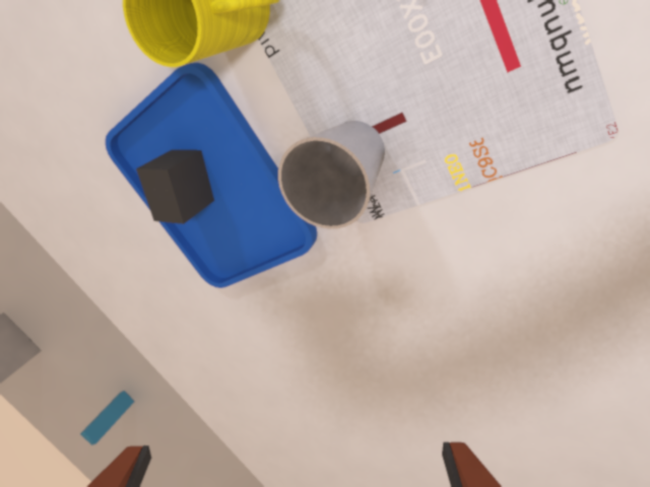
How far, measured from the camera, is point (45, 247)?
791 millimetres

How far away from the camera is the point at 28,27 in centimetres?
56.2

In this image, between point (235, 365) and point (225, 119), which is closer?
point (225, 119)

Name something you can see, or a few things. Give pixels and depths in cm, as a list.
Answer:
- block (176, 186): 51.8 cm
- cup (332, 174): 48.1 cm
- tray (235, 170): 54.9 cm
- mug (178, 26): 42.2 cm

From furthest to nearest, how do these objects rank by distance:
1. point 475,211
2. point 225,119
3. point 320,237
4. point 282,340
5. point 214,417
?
point 214,417
point 282,340
point 320,237
point 225,119
point 475,211

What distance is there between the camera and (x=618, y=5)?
13.40 inches

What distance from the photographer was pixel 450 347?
56.3cm

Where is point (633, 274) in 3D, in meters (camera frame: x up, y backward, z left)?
(-0.029, -0.435, -0.289)

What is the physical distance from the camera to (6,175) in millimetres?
729

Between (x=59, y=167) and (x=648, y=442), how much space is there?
0.83 metres

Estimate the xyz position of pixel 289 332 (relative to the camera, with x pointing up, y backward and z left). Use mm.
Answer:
(-127, -661, 50)

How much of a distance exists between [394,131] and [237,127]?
6.72 inches

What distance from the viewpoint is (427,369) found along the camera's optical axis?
1.958ft

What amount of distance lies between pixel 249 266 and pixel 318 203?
20.9 centimetres

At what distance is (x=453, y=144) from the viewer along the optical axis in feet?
1.43

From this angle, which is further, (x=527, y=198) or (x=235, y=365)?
(x=235, y=365)

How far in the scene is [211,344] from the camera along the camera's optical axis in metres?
0.75

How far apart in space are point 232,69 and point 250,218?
17.7cm
